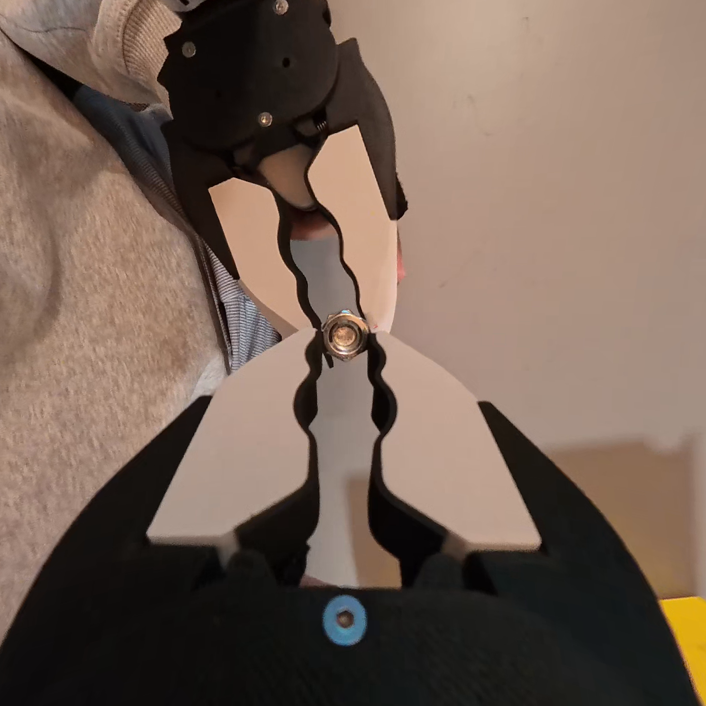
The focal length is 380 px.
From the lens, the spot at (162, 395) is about 27 cm away.
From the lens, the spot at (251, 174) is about 18 cm away.
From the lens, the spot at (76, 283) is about 27 cm away.
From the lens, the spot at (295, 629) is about 5 cm away.
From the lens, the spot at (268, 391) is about 10 cm away.
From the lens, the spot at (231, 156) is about 17 cm away.
